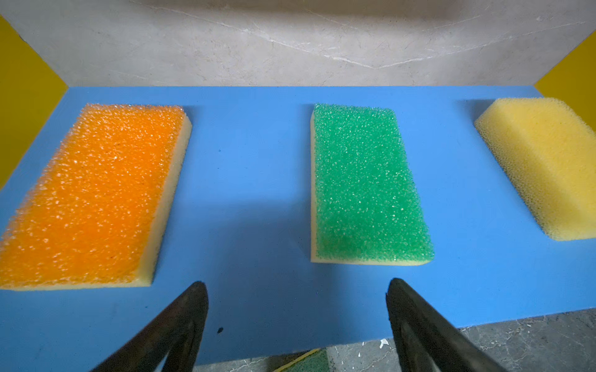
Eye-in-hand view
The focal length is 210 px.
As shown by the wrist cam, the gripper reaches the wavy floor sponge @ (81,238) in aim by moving up.
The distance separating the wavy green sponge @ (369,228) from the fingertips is 5.6 centimetres.
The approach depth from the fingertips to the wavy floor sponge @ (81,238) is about 2.3 centimetres.
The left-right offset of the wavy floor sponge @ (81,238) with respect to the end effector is 11.5 centimetres left.
